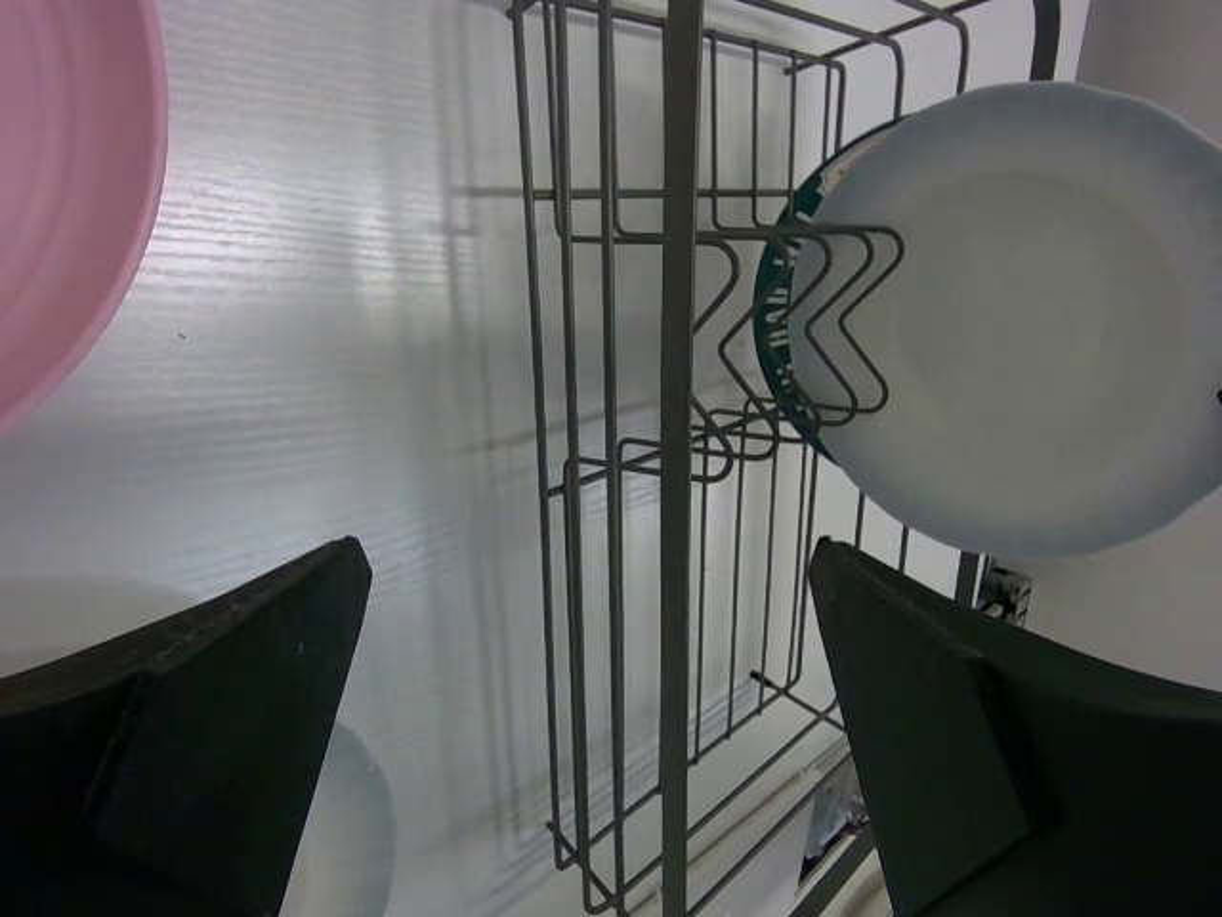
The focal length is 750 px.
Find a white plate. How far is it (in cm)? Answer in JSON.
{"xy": [1041, 335], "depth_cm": 30.8}
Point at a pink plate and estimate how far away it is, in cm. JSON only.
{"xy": [83, 65], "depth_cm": 17.3}
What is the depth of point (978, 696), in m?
0.08
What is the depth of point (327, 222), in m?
0.23
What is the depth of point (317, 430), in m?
0.24
